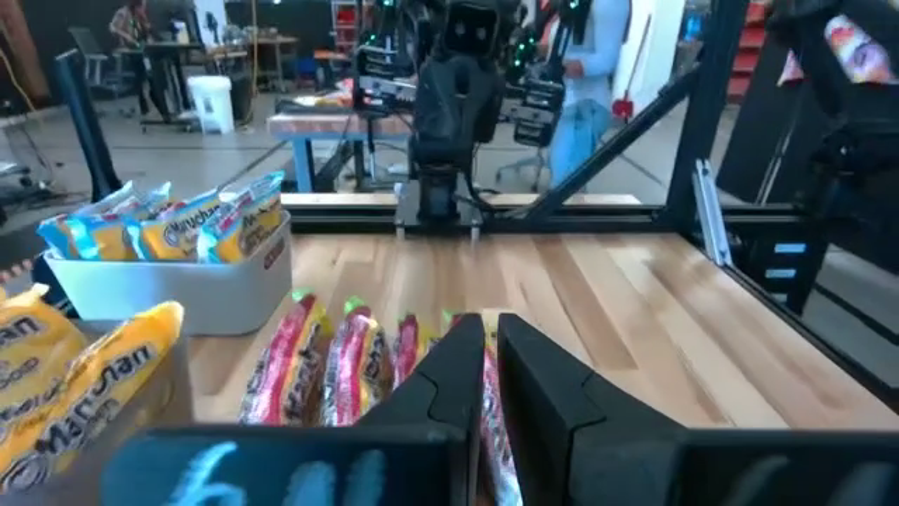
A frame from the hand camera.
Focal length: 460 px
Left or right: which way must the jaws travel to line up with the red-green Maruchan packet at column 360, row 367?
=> left
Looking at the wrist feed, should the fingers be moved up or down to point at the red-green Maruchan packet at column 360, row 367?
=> down
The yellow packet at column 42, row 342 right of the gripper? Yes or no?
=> no
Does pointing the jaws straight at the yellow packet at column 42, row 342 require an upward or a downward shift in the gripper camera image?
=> down
